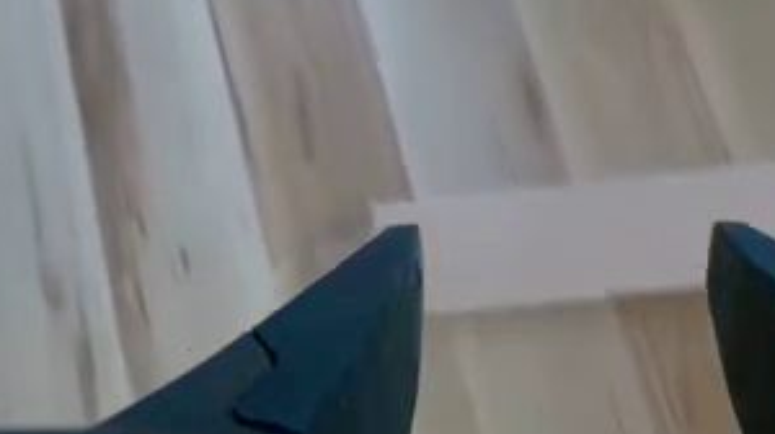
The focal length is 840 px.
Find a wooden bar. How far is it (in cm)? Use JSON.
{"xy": [605, 236], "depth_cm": 23.3}
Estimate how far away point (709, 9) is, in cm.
24.9
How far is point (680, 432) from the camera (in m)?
0.220
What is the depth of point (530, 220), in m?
0.235
